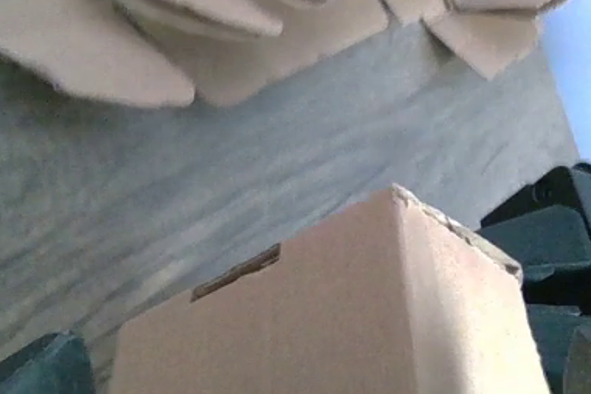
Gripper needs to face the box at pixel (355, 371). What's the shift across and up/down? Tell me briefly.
Roughly 5 mm to the right and 8 mm down.
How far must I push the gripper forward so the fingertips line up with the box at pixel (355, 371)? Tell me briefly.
7 mm ahead.
